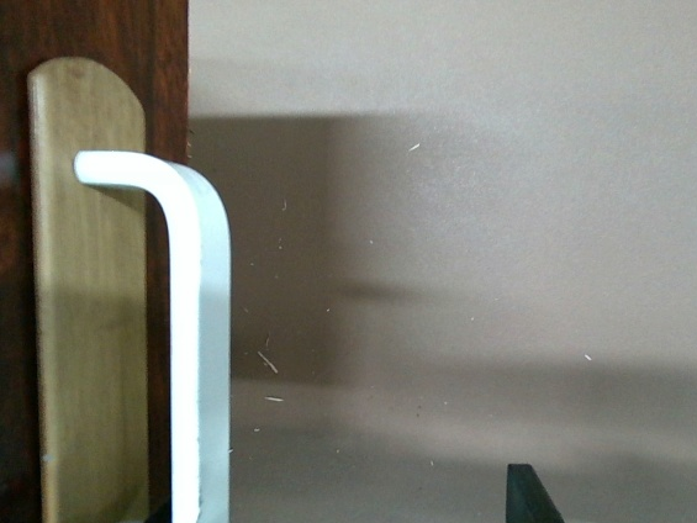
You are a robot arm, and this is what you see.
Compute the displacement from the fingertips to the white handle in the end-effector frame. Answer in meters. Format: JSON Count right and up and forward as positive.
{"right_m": -0.03, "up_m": 0.09, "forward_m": -0.06}
